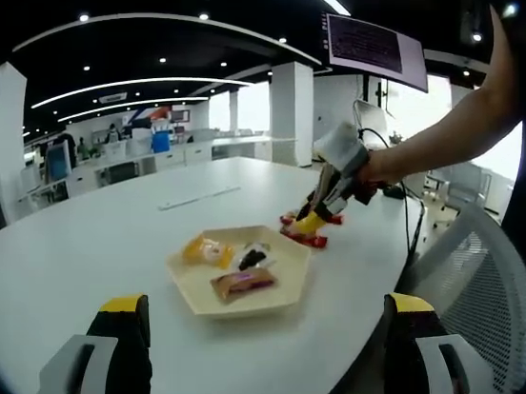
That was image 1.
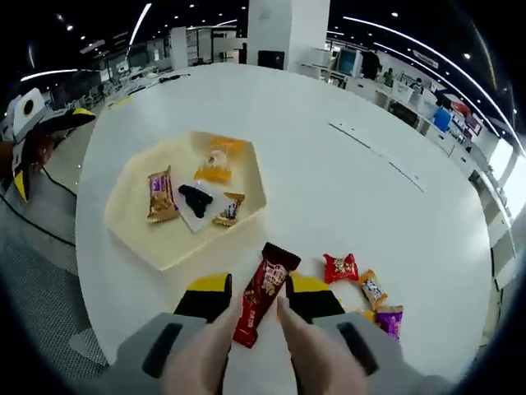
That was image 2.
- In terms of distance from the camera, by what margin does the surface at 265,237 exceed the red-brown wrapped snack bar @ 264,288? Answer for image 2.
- approx. 48 mm
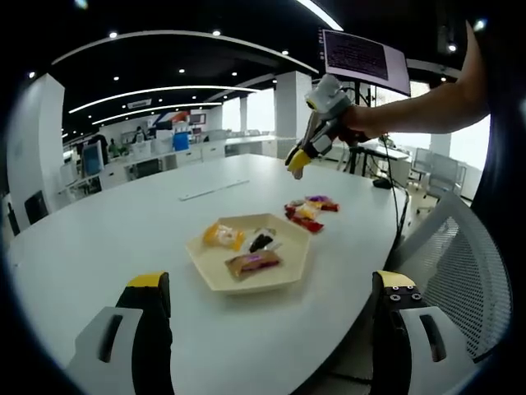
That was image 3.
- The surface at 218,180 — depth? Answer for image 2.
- approx. 216 mm
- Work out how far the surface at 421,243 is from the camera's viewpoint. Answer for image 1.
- approx. 413 mm
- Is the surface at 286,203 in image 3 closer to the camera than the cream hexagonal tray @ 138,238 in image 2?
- no
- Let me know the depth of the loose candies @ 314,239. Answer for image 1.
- approx. 372 mm
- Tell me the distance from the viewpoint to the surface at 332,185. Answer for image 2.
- approx. 237 mm
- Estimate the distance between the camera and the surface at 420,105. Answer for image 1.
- approx. 3169 mm
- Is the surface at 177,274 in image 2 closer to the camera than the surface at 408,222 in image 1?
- yes
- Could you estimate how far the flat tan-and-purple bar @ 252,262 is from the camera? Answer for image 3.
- approx. 259 mm
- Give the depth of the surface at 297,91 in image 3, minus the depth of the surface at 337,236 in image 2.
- 3807 mm
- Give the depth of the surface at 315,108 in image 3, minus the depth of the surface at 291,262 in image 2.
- 144 mm
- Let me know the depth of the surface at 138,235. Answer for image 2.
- approx. 161 mm
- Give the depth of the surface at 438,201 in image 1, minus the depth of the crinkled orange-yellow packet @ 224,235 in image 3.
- 2451 mm
